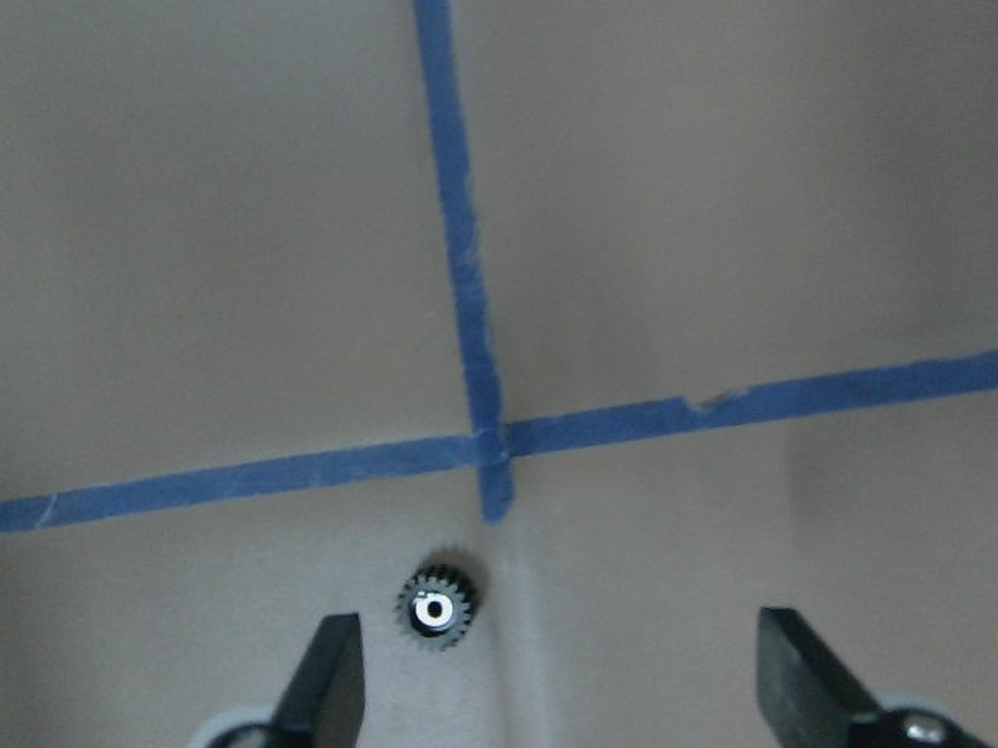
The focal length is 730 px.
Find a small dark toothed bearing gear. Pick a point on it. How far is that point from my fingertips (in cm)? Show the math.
Where the fingertips would meet: at (555, 635), depth ≈ 16.0 cm
Small dark toothed bearing gear: at (438, 599), depth ≈ 20.7 cm
Ahead = object depth - fingertip depth = 20.7 - 16.0 = 4.7 cm
Right of the fingertips ≈ -3.0 cm
Down from the fingertips ≈ 0.7 cm
Distance = √(ahead² + right² + down²) = √(4.7² + (-3.0)² + 0.7²) = 5.6 cm
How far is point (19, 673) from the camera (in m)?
0.227
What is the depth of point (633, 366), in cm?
20.0
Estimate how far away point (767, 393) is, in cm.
19.6
